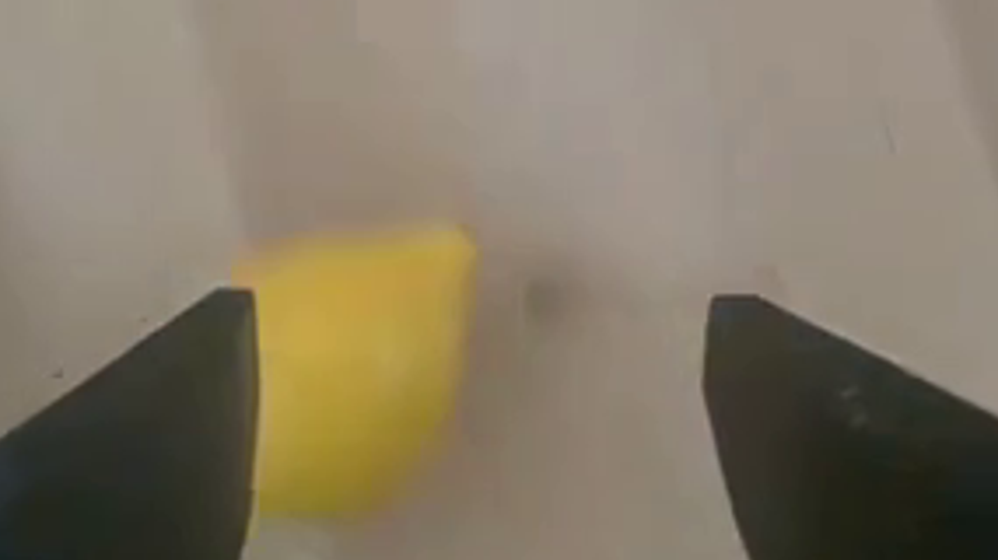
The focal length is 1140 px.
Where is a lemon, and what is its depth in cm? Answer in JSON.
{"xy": [348, 362], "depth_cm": 17.8}
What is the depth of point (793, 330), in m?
0.094
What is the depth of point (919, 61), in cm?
22.7
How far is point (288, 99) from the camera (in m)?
0.223
